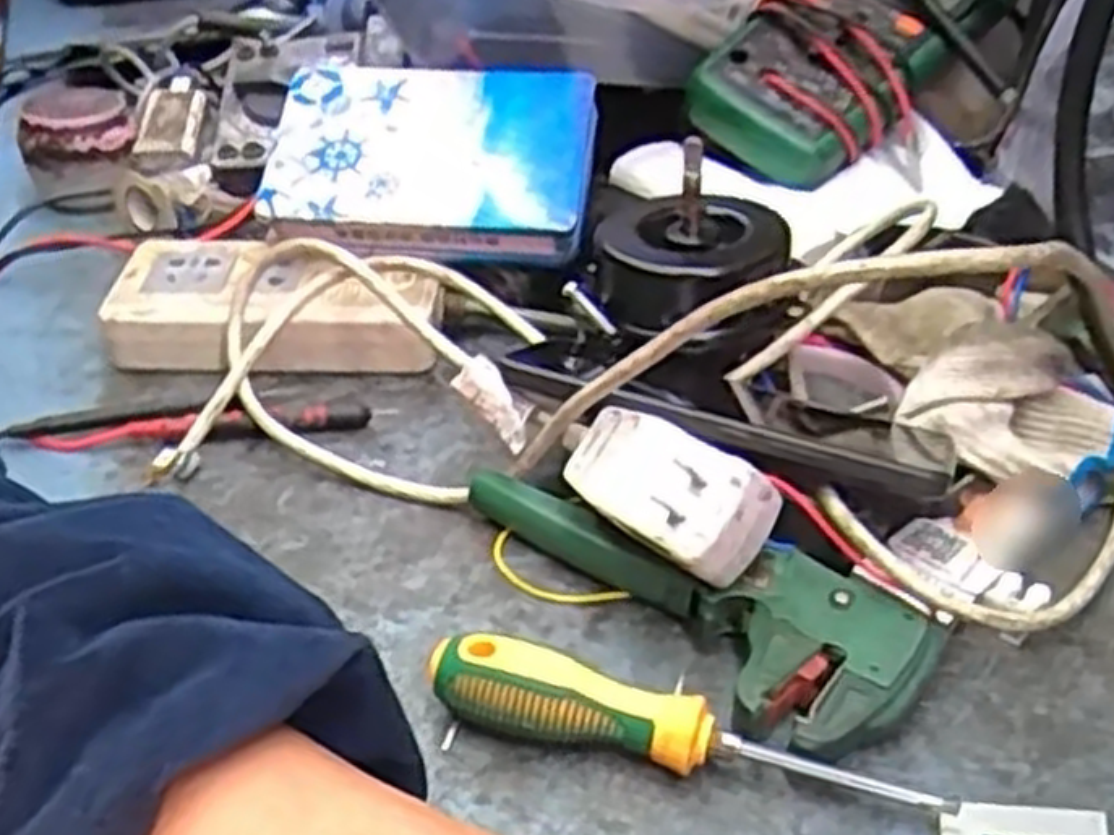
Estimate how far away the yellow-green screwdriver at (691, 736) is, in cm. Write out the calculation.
Edges: (427, 661), (956, 811)
True size parallel to the image plane ≈ 16.5 cm
Size in the image = sqrt((956 - 427)^2 + (811 - 661)^2) = 550 px
Focal length ≈ 1170 px
Distance = focal length * true size / size in the image = 1170 * 16.5 / 550 = 35.1 cm
